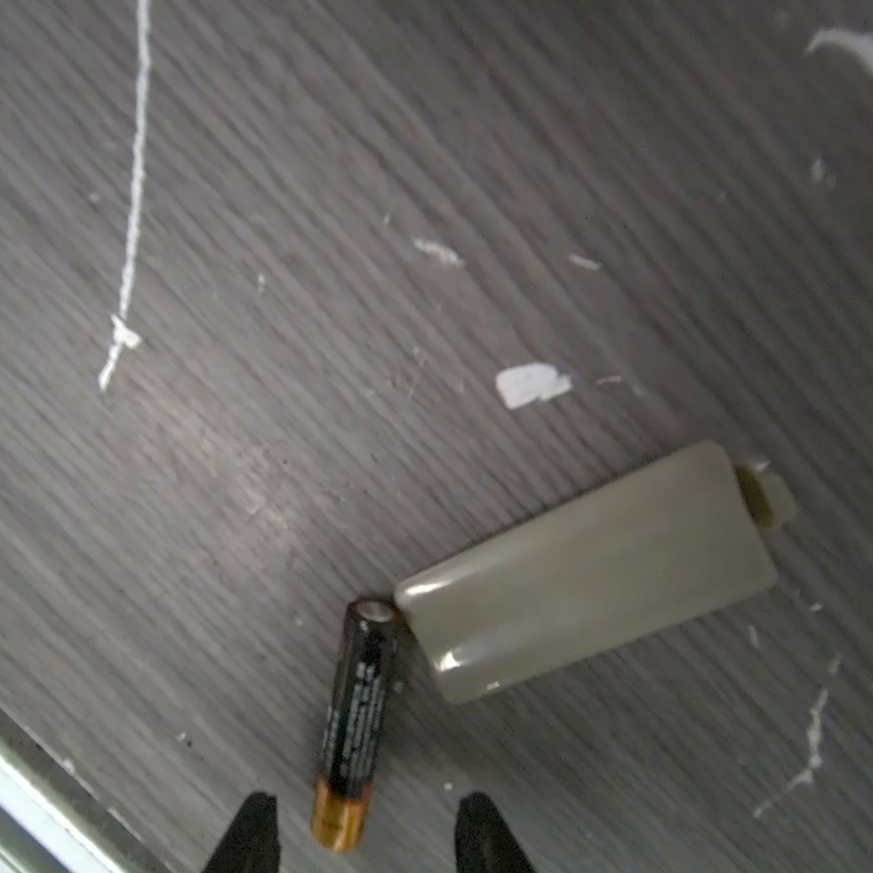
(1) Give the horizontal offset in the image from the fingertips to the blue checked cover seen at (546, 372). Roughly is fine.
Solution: Not in view.
